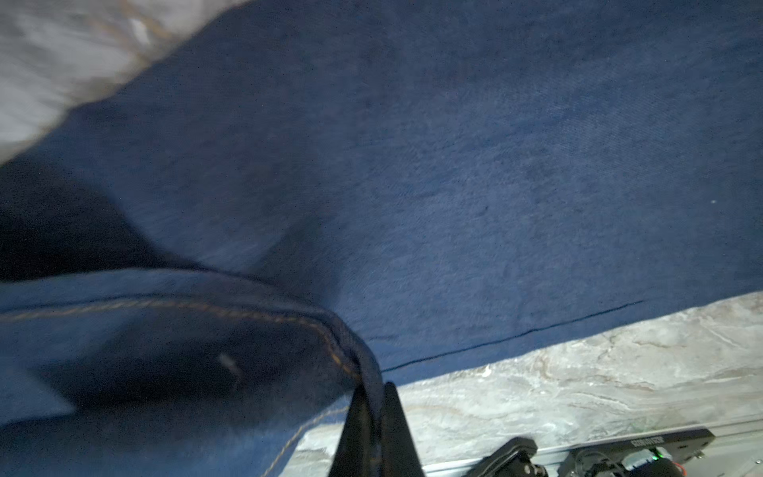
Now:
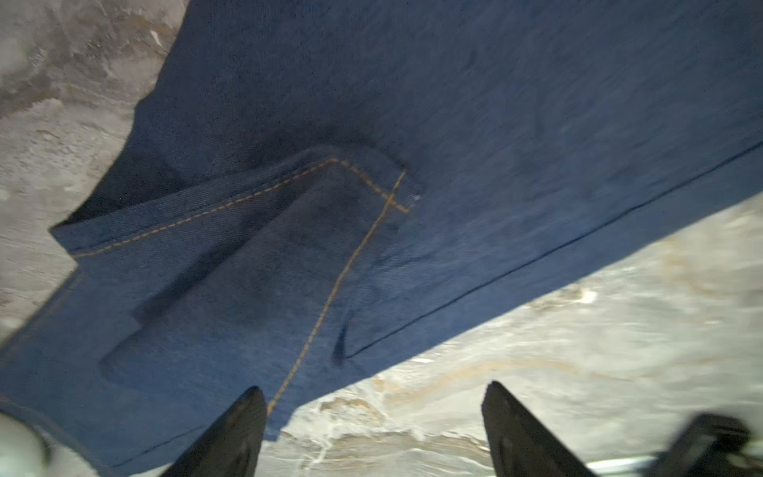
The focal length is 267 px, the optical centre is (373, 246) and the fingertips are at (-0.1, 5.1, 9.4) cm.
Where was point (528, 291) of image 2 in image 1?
[453, 366]
